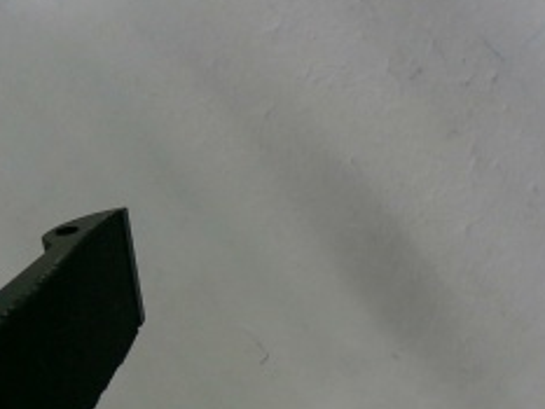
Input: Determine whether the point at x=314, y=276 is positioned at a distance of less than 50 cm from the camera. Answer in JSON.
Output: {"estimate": true}
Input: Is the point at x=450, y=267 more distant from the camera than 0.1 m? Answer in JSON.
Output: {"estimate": true}
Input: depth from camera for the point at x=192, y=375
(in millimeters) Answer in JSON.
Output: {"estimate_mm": 211}
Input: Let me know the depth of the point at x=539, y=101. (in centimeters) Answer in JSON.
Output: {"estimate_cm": 19.1}
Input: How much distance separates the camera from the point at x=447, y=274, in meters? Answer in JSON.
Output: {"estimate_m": 0.196}
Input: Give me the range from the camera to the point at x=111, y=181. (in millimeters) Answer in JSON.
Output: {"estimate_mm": 214}
